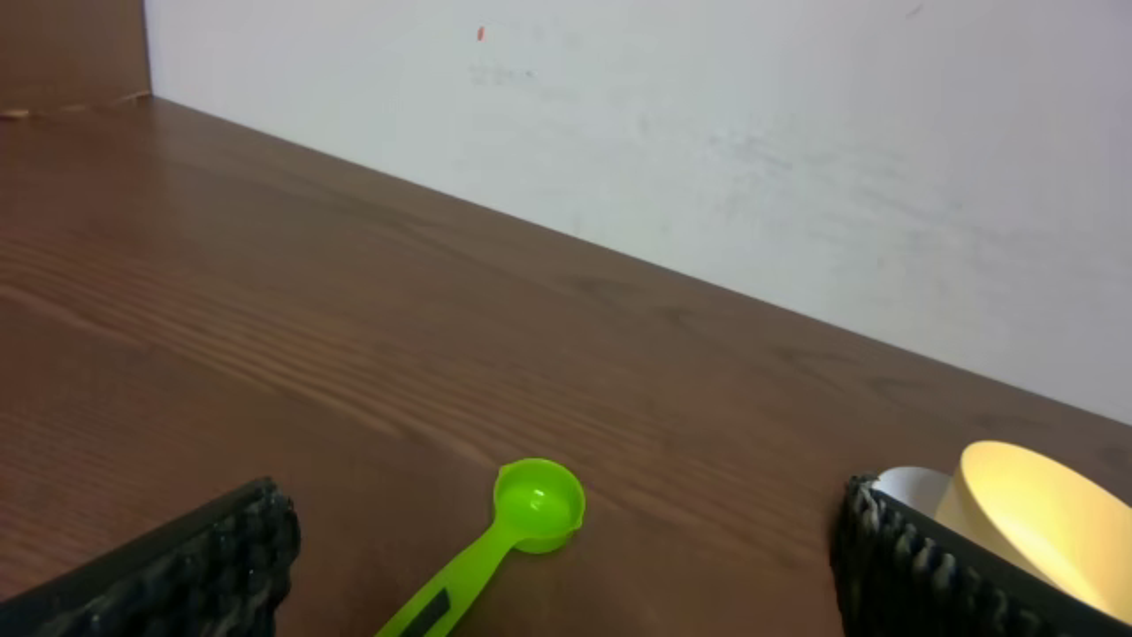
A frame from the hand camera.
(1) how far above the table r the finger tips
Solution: ~16.8 centimeters
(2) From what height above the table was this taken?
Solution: ~24.5 centimeters
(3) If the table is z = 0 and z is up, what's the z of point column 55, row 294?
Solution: ~0.0 centimeters
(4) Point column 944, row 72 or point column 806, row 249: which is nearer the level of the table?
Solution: point column 806, row 249
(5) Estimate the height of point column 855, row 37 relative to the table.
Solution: ~25.5 centimeters
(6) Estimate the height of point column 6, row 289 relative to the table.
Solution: ~0.0 centimeters
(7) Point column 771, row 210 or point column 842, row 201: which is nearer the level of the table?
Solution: point column 771, row 210
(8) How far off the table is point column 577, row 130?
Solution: ~10.5 centimeters
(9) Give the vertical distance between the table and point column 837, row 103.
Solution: ~20.1 centimeters
